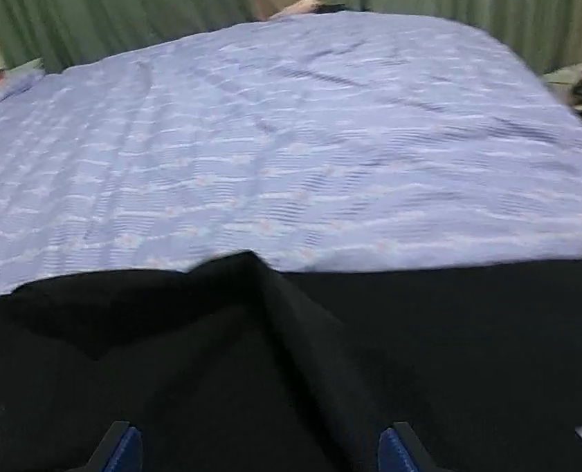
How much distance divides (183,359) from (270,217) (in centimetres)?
20.7

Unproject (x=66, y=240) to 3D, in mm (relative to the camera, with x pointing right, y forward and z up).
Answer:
(-299, 518, 3)

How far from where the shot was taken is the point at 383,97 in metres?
0.726

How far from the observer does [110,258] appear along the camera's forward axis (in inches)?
18.98

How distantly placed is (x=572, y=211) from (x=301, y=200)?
380mm

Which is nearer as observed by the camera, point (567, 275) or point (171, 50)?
point (567, 275)

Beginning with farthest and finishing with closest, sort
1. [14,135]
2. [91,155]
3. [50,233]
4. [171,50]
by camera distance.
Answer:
[171,50] > [14,135] > [91,155] > [50,233]

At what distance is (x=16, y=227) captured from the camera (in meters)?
0.563

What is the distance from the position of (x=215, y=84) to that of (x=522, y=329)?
715 millimetres

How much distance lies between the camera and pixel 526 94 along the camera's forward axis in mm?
785

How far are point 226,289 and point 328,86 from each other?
561mm

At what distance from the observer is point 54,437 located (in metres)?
0.314

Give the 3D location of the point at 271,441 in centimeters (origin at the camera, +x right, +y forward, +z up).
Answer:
(-1.4, 30.9, -16.1)

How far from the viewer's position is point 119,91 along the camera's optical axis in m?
0.906

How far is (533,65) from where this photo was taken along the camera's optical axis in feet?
6.282

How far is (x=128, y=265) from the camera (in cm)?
46.8

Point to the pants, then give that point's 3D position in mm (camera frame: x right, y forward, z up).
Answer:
(254, 391), at (-30, 341, -130)
